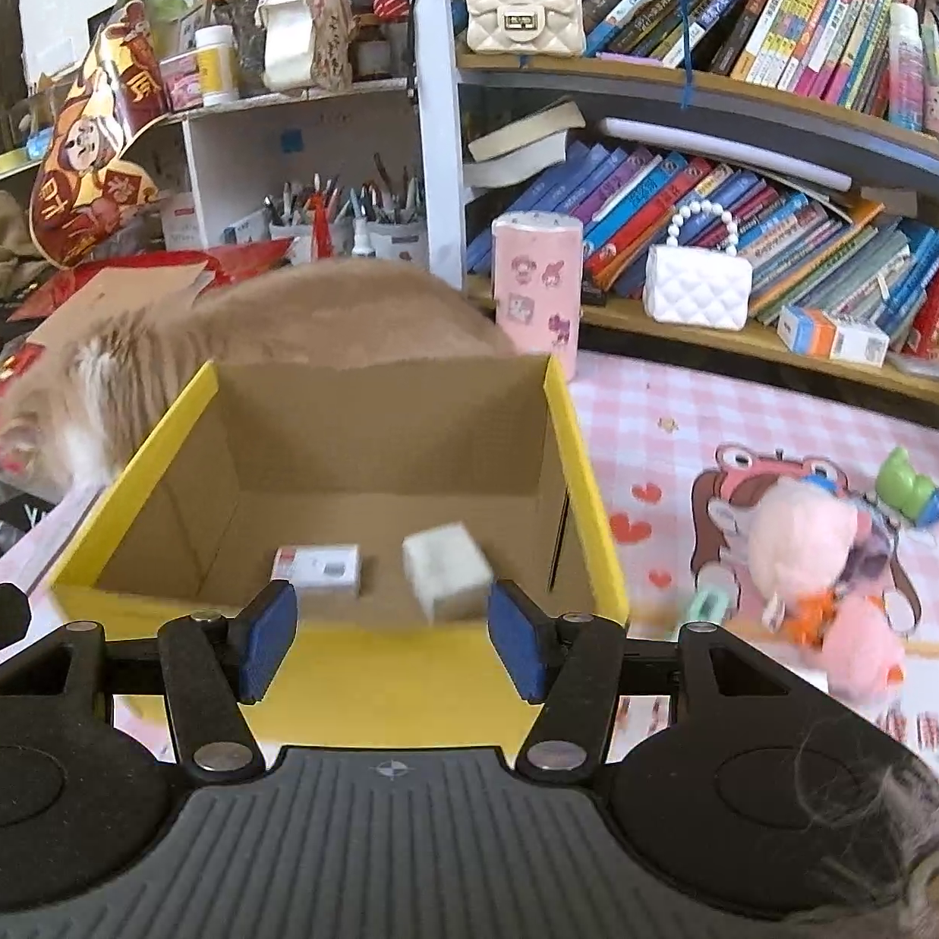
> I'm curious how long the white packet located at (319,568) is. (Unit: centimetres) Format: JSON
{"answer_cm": 5.8}
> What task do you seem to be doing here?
You seem to be putting small items into an open box or taking them out of it.
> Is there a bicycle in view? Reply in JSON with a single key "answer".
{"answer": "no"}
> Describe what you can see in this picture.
A gripper faces an open cardboard box with yellow edges holding two small items, on a cluttered desk with a furry orange-and-white animal behind the box, small toys to the right and shelves of books in the background.
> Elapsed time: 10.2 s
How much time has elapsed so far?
10.2 seconds
